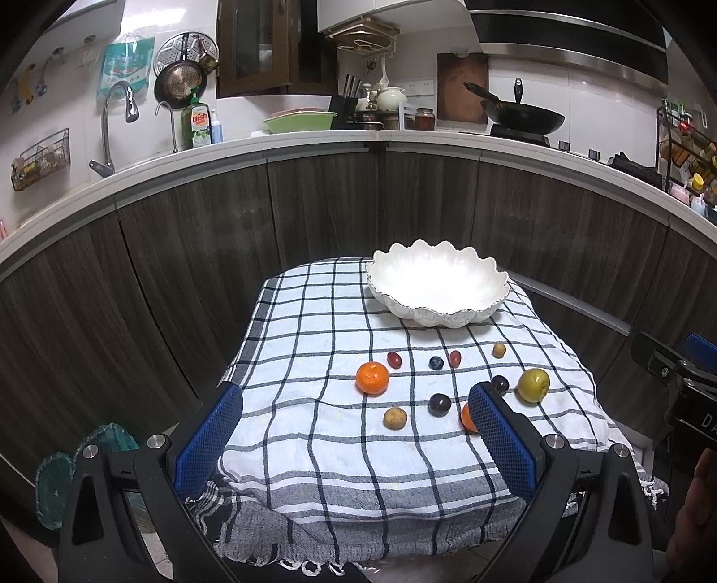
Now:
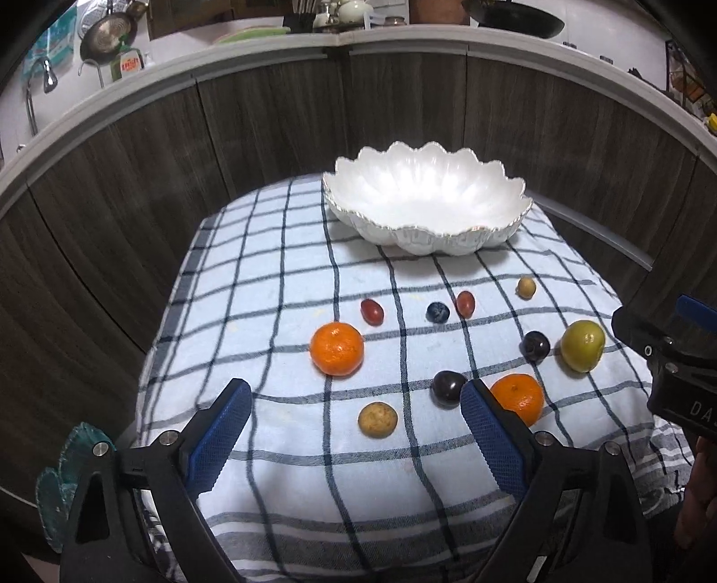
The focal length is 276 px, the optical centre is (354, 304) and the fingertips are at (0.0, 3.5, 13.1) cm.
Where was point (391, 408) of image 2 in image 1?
[403, 411]
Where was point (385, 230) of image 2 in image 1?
[406, 309]
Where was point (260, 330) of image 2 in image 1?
[319, 365]
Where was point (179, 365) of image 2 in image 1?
[256, 380]
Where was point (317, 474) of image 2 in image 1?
[355, 447]
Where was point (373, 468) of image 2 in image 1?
[391, 445]
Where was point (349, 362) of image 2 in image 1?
[380, 385]
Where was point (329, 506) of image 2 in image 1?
[362, 466]
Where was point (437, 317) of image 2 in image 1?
[435, 365]
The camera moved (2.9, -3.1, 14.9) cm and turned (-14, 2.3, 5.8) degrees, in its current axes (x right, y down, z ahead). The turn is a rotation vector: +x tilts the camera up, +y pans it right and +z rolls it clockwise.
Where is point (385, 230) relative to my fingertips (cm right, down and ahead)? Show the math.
In image 1: (406, 309)
Lens distortion: small
With the camera's turn undone = (406, 309) rotated by (14, -2.3, -5.8) degrees = (393, 236)
Parallax in x = 393 - 385 = 8 px, too small to triangulate
Depth ~ 27.0 cm
Right of the camera ~ 3.1 cm
Down from the camera ~ -7.5 cm
From the fingertips = (right, down, depth) - fingertips = (3.1, -7.5, 27.0) - (0.0, 3.5, 13.1) = (3.1, -11.0, 13.9) cm
Between the fingers? no
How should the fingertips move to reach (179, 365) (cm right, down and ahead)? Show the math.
In image 1: (256, 380)
Lens distortion: too large to triangulate
Depth ~ 23.7 cm
Right of the camera ~ -18.0 cm
Down from the camera ~ 6.2 cm
From the fingertips = (right, down, depth) - fingertips = (-18.0, 6.2, 23.7) - (0.0, 3.5, 13.1) = (-18.0, 2.7, 10.6) cm
Between the fingers? no
